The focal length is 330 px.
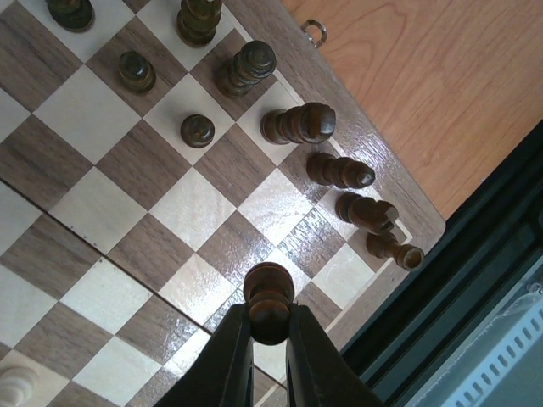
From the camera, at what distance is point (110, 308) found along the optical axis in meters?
0.16

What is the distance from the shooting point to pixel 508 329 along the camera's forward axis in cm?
28.5

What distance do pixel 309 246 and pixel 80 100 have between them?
0.428ft

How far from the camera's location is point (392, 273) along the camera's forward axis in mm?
206

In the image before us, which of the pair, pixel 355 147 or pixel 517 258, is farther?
pixel 517 258

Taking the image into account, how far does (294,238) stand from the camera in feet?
0.59

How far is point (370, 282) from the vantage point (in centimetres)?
20.2

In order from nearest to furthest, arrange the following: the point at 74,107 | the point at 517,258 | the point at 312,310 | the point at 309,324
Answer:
the point at 309,324, the point at 74,107, the point at 312,310, the point at 517,258

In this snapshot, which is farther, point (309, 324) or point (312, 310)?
point (312, 310)

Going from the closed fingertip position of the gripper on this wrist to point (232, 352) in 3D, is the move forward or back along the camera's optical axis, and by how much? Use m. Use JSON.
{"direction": "back", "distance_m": 0.031}

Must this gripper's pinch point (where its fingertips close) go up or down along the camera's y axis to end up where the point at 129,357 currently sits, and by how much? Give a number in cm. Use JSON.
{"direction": "down", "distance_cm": 4.3}

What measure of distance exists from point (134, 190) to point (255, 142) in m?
0.06

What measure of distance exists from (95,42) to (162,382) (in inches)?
6.57

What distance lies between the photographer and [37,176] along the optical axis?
5.48 inches

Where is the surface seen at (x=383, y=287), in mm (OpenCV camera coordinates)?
(71, 51, 206)

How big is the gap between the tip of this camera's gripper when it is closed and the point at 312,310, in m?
0.10

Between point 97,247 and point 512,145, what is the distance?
0.942 feet

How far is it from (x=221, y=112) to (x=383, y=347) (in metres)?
0.21

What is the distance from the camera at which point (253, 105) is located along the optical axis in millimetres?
161

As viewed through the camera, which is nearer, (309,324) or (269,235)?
(309,324)

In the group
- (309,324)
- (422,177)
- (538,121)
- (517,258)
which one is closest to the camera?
(309,324)

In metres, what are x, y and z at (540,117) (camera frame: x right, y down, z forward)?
(0.207, -0.067, 0.250)

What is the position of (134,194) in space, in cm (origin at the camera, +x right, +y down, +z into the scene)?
(-6.2, -0.5, 15.2)

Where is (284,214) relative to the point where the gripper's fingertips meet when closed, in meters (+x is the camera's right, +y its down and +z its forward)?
(0.008, -0.029, 0.081)

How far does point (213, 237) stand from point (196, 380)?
0.11 metres

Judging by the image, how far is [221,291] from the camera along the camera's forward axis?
0.17 meters

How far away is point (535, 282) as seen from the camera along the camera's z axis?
28.2cm
